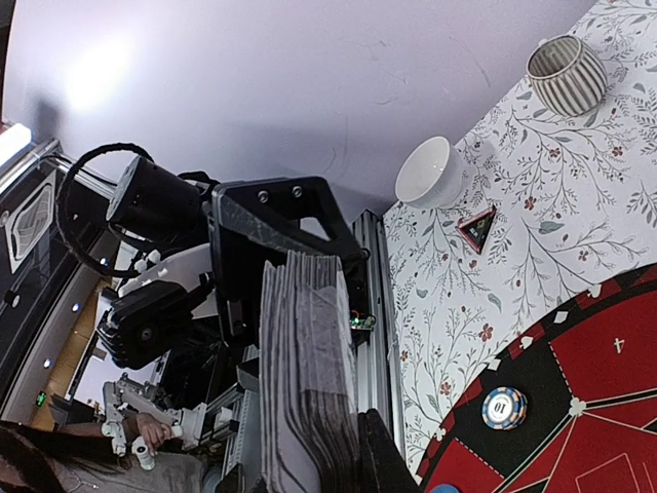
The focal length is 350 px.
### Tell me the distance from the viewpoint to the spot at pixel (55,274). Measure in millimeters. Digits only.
3193

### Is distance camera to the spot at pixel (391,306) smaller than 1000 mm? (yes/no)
Yes

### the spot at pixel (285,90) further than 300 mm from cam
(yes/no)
Yes

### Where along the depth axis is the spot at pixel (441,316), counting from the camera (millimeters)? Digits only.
418

